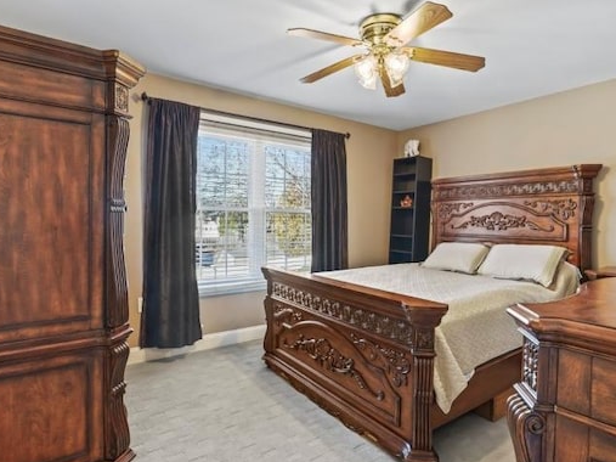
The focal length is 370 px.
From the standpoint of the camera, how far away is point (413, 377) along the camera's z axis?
1860 millimetres

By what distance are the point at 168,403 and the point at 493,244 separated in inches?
129

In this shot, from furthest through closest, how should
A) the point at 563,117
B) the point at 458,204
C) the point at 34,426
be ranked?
1. the point at 458,204
2. the point at 563,117
3. the point at 34,426

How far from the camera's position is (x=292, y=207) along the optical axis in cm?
428

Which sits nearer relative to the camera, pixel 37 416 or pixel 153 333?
pixel 37 416

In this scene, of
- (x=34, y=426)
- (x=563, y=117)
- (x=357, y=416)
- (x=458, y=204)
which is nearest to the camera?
(x=34, y=426)

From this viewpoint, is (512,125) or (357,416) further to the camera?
(512,125)

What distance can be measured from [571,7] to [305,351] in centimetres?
279

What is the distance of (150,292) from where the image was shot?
3375 mm

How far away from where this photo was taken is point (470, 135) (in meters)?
4.16

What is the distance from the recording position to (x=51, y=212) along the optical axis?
5.46 feet

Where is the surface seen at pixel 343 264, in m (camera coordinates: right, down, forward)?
(0.44, 0.40, 4.44)

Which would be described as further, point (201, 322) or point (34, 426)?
point (201, 322)

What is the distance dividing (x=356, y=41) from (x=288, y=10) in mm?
456

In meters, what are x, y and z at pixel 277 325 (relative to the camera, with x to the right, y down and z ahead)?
(-0.25, 0.79, 3.15)

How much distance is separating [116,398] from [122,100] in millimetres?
1404

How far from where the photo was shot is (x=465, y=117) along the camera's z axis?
422cm

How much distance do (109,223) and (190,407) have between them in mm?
1468

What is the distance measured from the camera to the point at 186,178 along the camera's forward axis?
3.49 m

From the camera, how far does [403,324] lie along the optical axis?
6.30ft

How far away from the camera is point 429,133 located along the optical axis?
465 cm

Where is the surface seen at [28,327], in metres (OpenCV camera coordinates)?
(-1.16, 0.40, 1.63)

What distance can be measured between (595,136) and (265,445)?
11.9 ft
